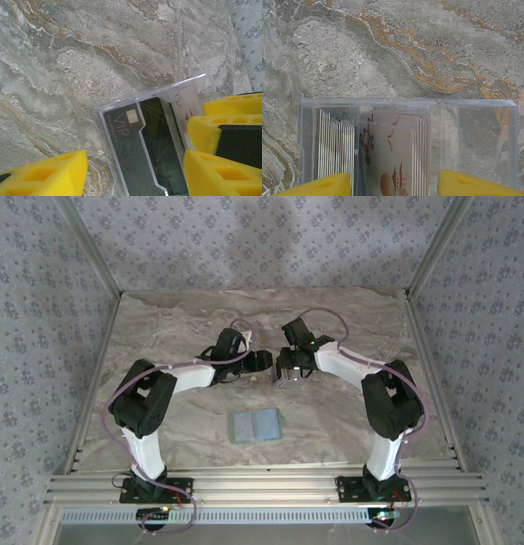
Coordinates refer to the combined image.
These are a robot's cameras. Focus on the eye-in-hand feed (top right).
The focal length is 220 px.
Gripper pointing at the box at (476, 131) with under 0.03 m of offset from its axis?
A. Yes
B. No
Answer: B
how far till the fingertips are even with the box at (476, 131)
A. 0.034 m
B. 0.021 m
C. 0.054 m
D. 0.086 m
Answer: C
